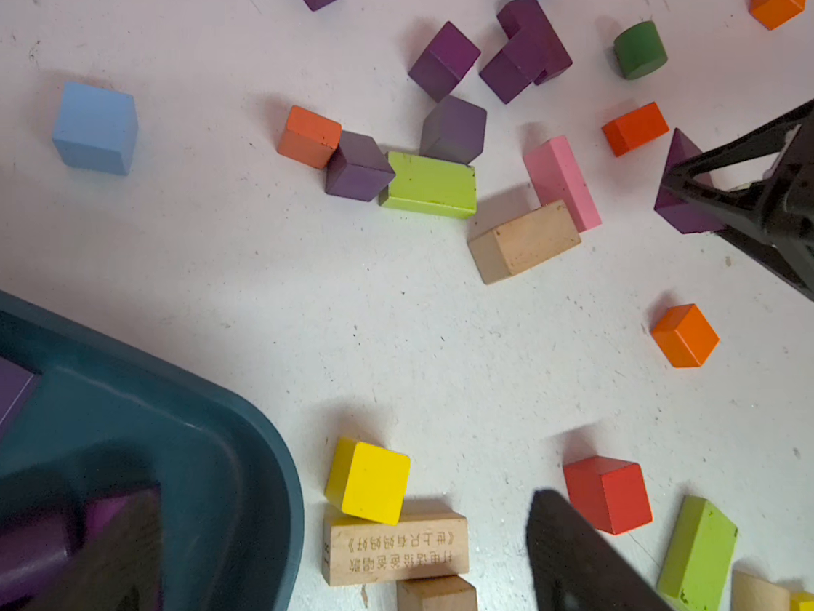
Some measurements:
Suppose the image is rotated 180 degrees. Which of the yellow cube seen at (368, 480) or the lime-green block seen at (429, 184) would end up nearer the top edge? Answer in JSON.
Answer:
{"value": "the yellow cube"}
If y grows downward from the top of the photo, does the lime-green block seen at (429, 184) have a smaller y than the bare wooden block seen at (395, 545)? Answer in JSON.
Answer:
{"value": "yes"}
